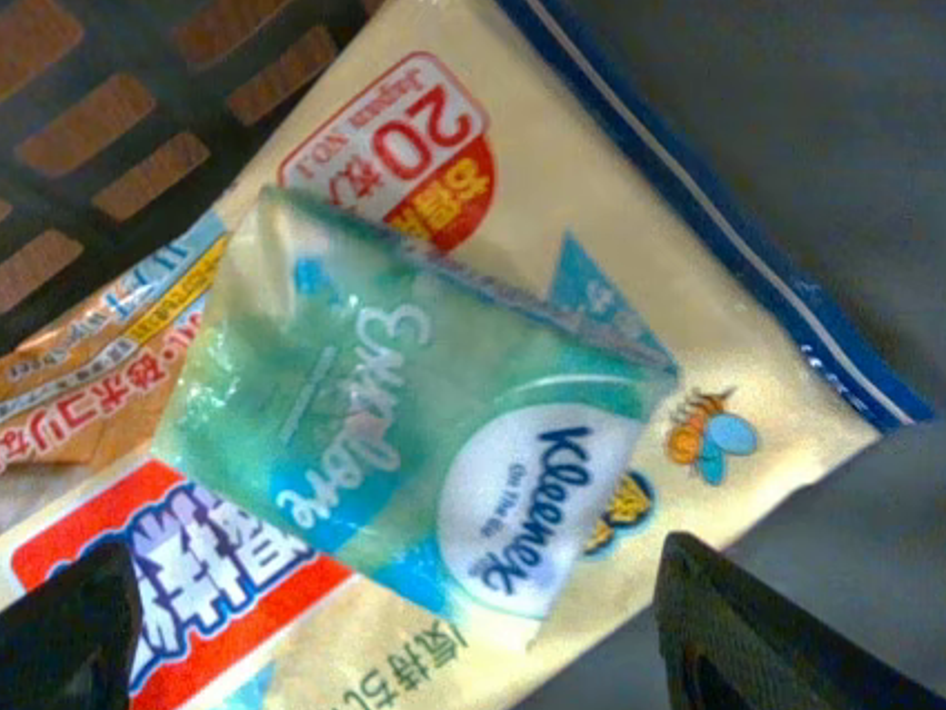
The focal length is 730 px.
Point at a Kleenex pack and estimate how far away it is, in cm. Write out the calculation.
Pixel: (424, 432)
Edges: (204, 323), (603, 510)
Size in pixels = √((603 - 204)² + (510 - 323)²) = 441 px
Actual size ≈ 7.1 cm
Depth = focal length × actual size / size in pixels = 730 × 7.1 / 441 = 11.8 cm
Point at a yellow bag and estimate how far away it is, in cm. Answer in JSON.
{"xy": [753, 339], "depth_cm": 13.8}
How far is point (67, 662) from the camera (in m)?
0.076
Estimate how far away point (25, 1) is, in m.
0.110
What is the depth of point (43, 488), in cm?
14.2
